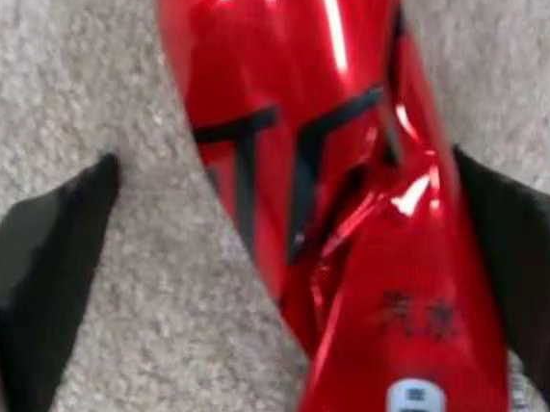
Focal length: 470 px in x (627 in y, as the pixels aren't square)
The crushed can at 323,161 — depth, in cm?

10.1 cm.

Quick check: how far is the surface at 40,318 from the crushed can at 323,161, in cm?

6.1 cm.

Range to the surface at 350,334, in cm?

10.9 cm.

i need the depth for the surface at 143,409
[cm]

13.4 cm.

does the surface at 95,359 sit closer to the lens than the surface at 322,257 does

No.

